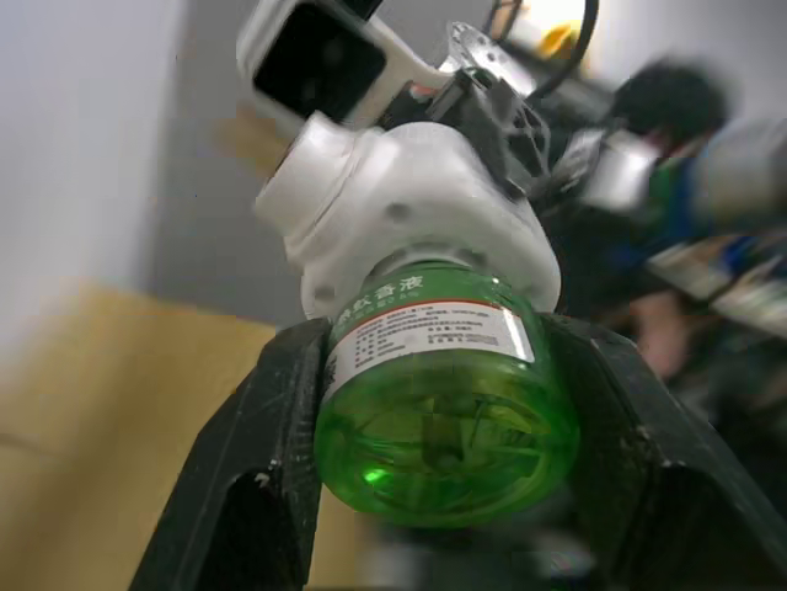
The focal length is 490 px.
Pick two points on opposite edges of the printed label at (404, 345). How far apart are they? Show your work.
Physical size ≈ 3.2 cm
Edge pixels: (329, 360), (522, 324)
Apparent size = √((522 − 329)² + (360 − 324)²) = 196 px
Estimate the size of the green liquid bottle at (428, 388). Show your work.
Physical size ≈ 4.7 cm
Edge pixels: (391, 274), (473, 523)
Apparent size = √((473 − 391)² + (523 − 274)²) = 262 px
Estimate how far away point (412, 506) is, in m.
0.084
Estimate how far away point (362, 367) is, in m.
0.072
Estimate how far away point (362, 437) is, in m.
0.074
